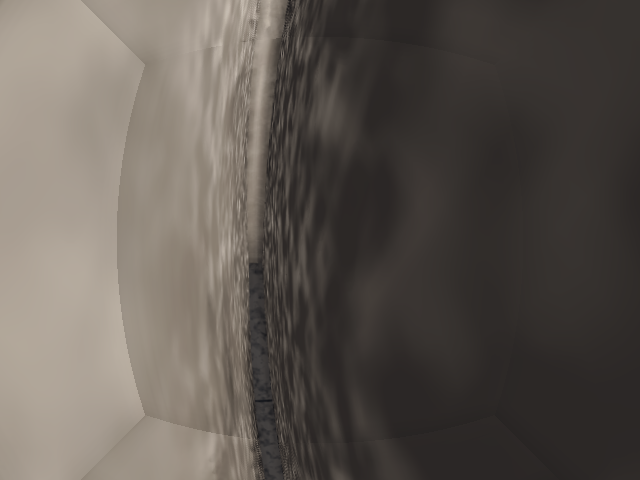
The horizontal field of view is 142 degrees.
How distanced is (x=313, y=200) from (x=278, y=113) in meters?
0.536

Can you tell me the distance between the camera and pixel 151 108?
3.53 inches

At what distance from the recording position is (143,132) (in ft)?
0.284

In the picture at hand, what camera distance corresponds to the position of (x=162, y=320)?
11.4cm

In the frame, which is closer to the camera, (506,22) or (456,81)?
(506,22)

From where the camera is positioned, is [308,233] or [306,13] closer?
[308,233]

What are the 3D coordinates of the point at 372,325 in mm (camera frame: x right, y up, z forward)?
(23, -37, 105)

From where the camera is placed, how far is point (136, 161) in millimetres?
84

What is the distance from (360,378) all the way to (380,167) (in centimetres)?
9.9

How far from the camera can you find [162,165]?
0.115 meters

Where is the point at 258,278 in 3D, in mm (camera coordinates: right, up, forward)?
(-435, -272, 1783)

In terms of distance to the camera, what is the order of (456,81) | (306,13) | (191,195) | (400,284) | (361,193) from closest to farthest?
1. (456,81)
2. (400,284)
3. (361,193)
4. (191,195)
5. (306,13)

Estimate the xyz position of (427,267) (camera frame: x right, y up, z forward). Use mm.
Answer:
(31, -8, 71)

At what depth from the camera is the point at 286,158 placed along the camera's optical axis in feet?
1.363

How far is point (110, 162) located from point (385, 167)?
0.100m

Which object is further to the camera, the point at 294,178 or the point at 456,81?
the point at 294,178

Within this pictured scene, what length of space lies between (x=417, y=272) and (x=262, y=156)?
49.01 inches

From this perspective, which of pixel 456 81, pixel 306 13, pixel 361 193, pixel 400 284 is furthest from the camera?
pixel 306 13

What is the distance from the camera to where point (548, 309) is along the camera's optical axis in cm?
3.2

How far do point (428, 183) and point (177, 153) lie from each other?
14.4cm

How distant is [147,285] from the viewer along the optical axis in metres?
0.099

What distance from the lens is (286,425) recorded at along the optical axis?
1.700ft

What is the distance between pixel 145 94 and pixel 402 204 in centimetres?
11.4
